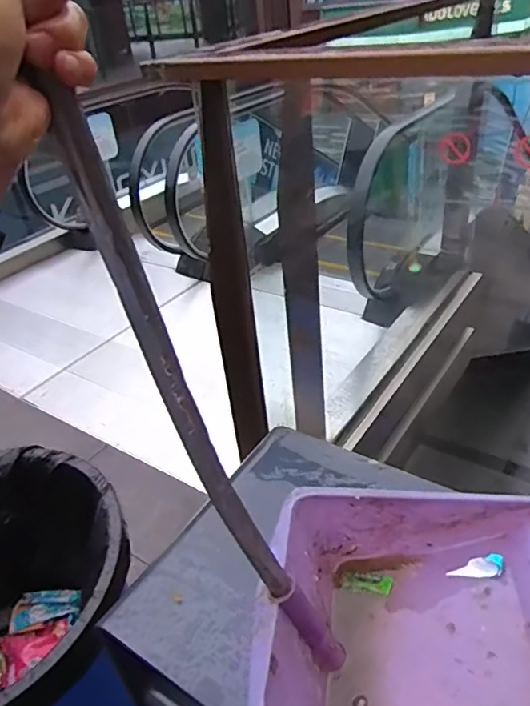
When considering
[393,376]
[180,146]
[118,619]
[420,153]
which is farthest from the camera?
[180,146]

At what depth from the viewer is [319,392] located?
5.514ft

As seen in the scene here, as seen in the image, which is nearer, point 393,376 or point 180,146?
point 393,376

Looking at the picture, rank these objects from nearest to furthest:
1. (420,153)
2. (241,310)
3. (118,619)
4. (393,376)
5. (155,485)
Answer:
1. (118,619)
2. (241,310)
3. (155,485)
4. (393,376)
5. (420,153)

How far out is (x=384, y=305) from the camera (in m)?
2.55

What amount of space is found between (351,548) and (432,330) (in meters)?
1.90

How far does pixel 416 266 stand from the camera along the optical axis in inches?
101.24

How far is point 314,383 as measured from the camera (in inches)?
65.64

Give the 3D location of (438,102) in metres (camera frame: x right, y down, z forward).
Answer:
(0.754, -1.089, 2.362)

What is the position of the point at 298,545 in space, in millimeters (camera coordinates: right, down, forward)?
(30, 173, 488)

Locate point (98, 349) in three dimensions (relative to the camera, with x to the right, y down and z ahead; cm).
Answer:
(-84.3, -1.8, 274.0)

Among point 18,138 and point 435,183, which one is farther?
point 435,183

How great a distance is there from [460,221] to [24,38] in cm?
271.7

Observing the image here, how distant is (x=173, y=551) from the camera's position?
2.123ft

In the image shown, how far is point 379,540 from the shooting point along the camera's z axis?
541 mm

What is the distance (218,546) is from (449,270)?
2239mm

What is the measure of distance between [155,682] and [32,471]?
0.52m

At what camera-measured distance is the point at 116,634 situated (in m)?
0.56

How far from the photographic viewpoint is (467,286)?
100.43 inches

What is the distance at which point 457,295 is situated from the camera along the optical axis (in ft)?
8.22

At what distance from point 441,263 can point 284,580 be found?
7.971ft

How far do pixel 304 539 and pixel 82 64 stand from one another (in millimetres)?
423

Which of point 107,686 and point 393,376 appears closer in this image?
point 107,686
